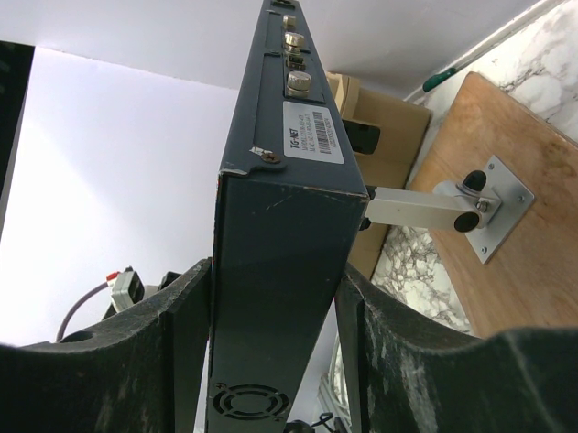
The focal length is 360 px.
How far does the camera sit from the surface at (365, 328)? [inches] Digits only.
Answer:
3.3
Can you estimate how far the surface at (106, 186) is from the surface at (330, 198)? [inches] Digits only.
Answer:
38.5
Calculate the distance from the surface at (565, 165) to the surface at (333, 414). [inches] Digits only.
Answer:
30.1
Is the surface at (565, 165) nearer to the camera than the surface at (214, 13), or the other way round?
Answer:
surface at (565, 165)
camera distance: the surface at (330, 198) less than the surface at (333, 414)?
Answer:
yes
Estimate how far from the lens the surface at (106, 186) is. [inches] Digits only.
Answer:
37.2
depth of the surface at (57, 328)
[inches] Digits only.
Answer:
36.8
